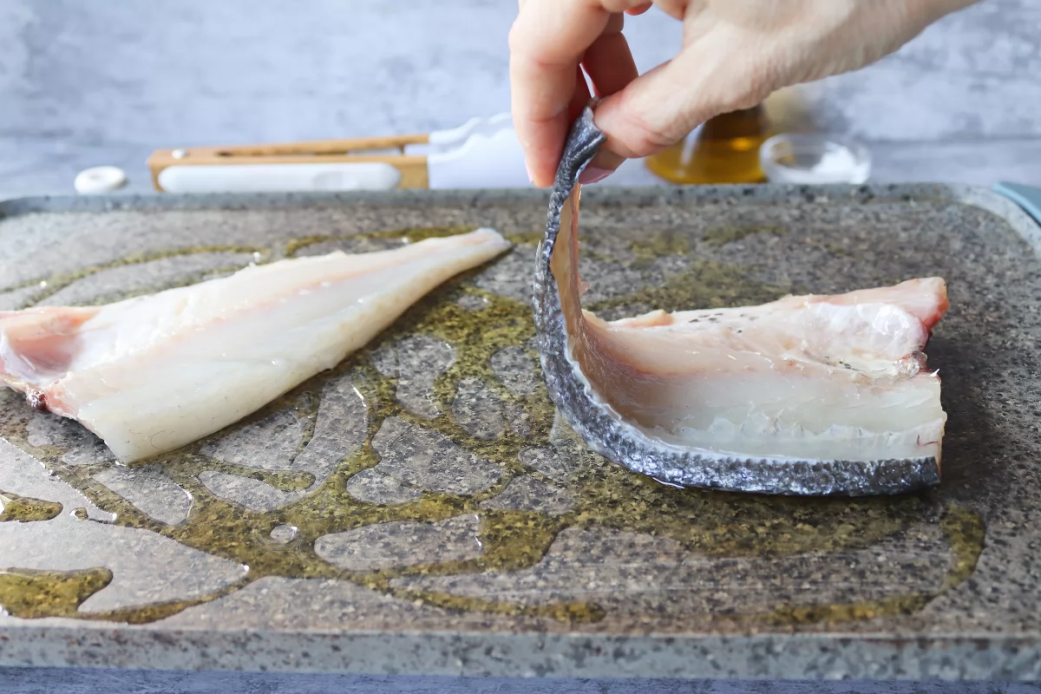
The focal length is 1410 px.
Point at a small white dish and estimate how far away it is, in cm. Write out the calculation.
Location: (814, 160)
Edges: (759, 156), (870, 163)
Apparent size = √((870 - 759)² + (163 - 156)²) = 111 px
Physical size ≈ 5.3 cm
Distance from the camera = focal length · physical size / apparent size = 1410 · 5.3 / 111 = 67.3 cm
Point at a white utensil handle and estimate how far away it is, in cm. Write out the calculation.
Location: (281, 178)
Edges: (158, 180), (400, 176)
Apparent size = √((400 - 158)² + (180 - 176)²) = 242 px
Physical size ≈ 10.9 cm
Distance from the camera = focal length · physical size / apparent size = 1410 · 10.9 / 242 = 63.5 cm
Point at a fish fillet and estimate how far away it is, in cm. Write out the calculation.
Location: (743, 377)
Edges: (537, 318), (940, 434)
Apparent size = √((940 - 537)² + (434 - 318)²) = 419 px
Physical size ≈ 13.7 cm
Distance from the camera = focal length · physical size / apparent size = 1410 · 13.7 / 419 = 46.1 cm
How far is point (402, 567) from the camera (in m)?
0.43
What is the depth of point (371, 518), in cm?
44.4
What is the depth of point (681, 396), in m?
0.47
